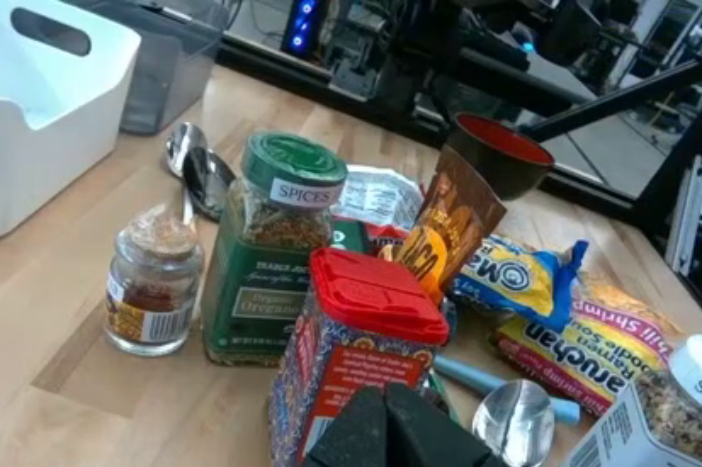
For someone opposite the camera, to bring the small jar at pixel 155,274 closer to the green-lidded spice jar at pixel 276,219, should I say move it to your left or right?
1: right 2: left
2: left
If the small jar at pixel 155,274 and the green-lidded spice jar at pixel 276,219 exchange spots in this image, where does the small jar at pixel 155,274 sit relative to the green-lidded spice jar at pixel 276,219, left or right?
1: right 2: left
1: right
